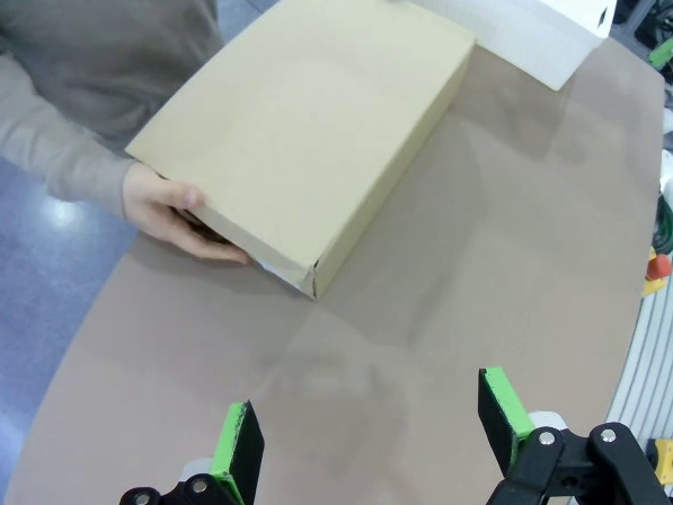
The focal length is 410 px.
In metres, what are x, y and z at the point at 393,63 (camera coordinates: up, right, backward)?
(0.195, 0.058, -0.386)

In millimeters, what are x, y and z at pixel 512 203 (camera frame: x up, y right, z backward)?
(64, 220, -477)

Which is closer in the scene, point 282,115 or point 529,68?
point 282,115

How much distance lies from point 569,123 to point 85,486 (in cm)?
81.1

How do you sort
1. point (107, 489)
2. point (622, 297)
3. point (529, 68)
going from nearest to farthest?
point (107, 489) < point (622, 297) < point (529, 68)

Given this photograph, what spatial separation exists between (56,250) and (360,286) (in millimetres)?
1425

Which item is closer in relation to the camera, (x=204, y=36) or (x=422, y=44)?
(x=422, y=44)

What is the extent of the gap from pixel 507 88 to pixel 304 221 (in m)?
0.417

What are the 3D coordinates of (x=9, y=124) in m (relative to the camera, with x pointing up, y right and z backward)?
(0.145, -0.353, -0.324)

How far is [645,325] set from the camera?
565 millimetres

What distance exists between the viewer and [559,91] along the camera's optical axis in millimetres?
550

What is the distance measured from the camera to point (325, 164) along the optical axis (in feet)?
1.128

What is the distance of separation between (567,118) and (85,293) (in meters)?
1.507

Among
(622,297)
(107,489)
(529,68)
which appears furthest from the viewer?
(529,68)

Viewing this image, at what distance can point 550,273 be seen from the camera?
1.476 feet

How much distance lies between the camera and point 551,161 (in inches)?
19.81

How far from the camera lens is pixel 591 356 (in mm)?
418

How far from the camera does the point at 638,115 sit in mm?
557

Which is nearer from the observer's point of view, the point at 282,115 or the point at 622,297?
the point at 282,115

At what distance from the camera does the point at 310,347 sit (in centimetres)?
41.0

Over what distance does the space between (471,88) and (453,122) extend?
0.077 metres

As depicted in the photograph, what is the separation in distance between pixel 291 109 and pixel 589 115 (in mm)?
486

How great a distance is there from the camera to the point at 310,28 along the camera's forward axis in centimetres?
39.8
